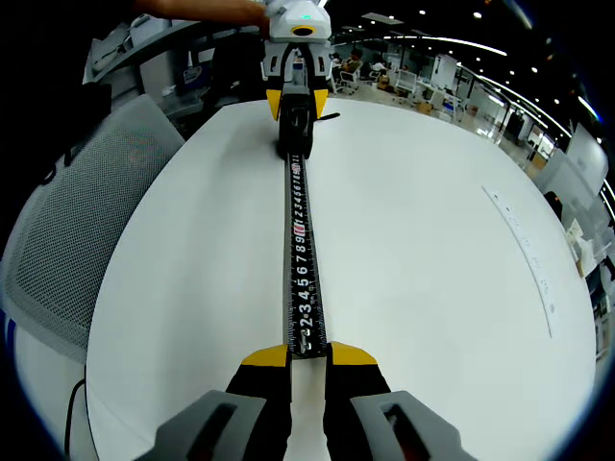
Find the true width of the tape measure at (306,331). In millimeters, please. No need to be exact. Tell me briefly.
About 25mm across.
